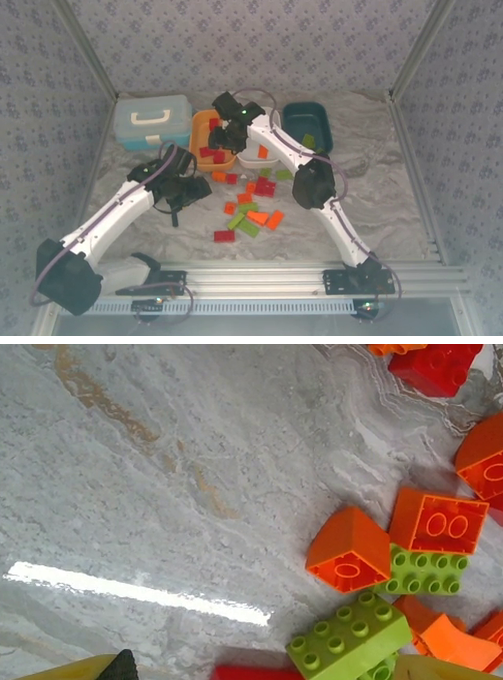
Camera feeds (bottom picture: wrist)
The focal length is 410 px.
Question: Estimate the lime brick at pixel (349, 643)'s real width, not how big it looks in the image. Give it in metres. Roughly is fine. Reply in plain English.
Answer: The breadth of the lime brick at pixel (349, 643) is about 0.04 metres.

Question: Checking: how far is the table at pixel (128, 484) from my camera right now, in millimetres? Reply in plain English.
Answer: Measured from the camera, the table at pixel (128, 484) is 182 millimetres away.

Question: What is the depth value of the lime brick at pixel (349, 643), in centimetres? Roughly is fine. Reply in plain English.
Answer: The lime brick at pixel (349, 643) lies at roughly 22 centimetres from the camera.

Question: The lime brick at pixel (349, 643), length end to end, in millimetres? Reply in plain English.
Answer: The real-world length of the lime brick at pixel (349, 643) comes to approximately 64 millimetres.

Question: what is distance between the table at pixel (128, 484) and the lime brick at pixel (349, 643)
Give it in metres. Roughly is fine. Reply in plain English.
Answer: The lime brick at pixel (349, 643) lies at a distance from the table at pixel (128, 484) of about 0.14 metres.

